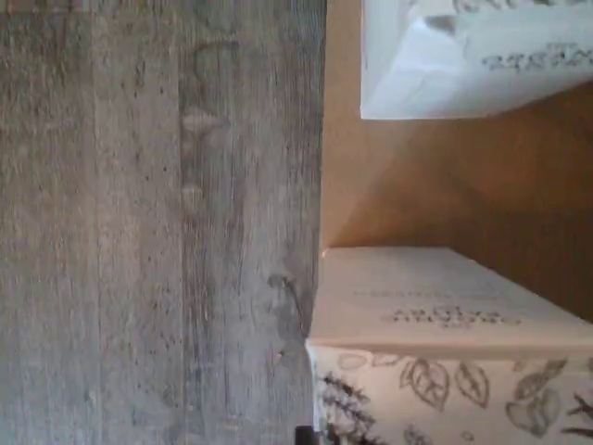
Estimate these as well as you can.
- Which one is more distant from the lens: point column 186, row 101 or point column 511, row 205? Format: JSON
- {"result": "point column 186, row 101"}
- Which is closer: point column 524, row 89, point column 425, row 232? Format: JSON
- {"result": "point column 524, row 89"}
- What's the depth to point column 126, row 118 (cm)? Format: JSON
- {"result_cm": 36.1}
- In three-dimensional space, how far apart are point column 511, row 205 and point column 186, row 101 (cm)? Format: JSON
- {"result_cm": 20.7}
- Checking: how far is point column 13, row 413 from my camera right now (cm)? Format: JSON
- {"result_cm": 38.5}
